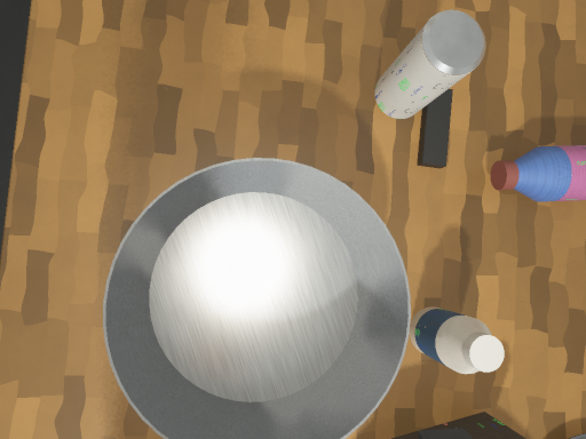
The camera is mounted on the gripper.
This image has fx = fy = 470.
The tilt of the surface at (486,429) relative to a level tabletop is 90 degrees.
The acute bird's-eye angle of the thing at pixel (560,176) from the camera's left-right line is 3 degrees.
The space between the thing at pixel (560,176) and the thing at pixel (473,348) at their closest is 13.2 cm.
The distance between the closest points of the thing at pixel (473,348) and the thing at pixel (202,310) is 4.6 cm.
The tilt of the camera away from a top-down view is 8 degrees.
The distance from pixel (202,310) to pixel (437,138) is 29.6 cm.
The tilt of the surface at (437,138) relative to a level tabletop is 0 degrees.
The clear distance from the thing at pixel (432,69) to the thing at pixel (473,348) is 19.9 cm.
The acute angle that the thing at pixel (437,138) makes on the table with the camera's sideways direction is 84 degrees.
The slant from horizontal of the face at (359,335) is 79 degrees.
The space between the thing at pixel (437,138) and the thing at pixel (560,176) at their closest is 4.8 cm.
